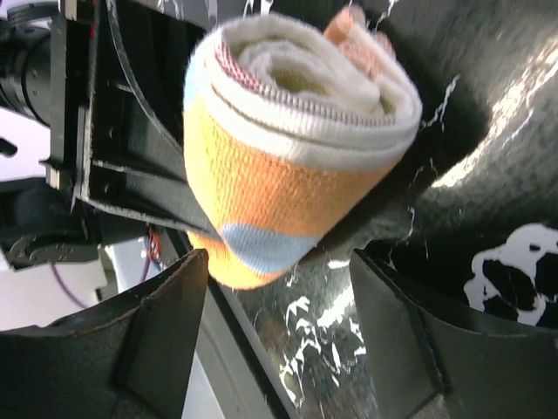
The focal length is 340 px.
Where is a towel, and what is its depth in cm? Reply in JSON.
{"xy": [299, 121], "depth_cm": 8.6}
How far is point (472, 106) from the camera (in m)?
0.100
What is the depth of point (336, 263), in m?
0.165
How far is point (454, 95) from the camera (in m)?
0.103
